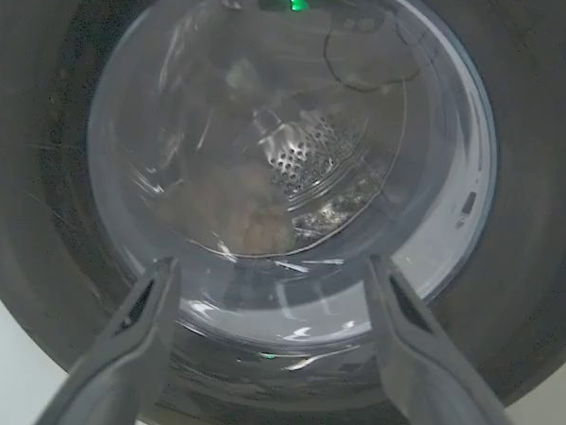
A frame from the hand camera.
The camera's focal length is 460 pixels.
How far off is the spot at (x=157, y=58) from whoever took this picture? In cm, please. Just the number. 37
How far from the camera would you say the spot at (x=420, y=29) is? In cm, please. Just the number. 37
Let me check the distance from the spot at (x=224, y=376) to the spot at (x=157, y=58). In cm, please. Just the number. 28
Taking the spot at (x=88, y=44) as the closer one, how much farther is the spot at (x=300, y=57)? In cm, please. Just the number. 6
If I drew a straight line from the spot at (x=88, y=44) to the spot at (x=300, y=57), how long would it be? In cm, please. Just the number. 16
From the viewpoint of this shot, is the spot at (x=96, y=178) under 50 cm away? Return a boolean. true
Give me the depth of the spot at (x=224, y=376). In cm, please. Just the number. 41
